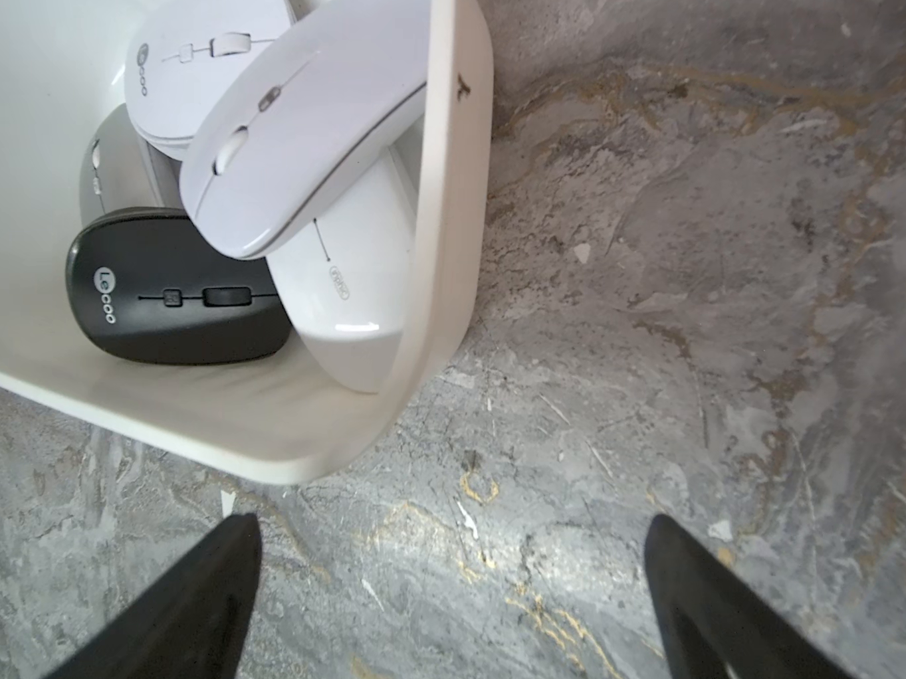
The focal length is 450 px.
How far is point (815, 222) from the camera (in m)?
0.123
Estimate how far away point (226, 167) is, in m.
0.135
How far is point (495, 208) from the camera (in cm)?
16.2
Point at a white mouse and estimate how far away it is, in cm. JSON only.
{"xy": [205, 35], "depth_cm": 17.6}
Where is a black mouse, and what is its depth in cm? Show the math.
Position in the image: (169, 301)
Edges: (178, 210), (178, 364)
Size in pixels = 364 - 210 = 154 px
Actual size: about 5.8 cm
Depth = focal length * actual size / size in pixels = 450 * 5.8 / 154 = 16.9 cm
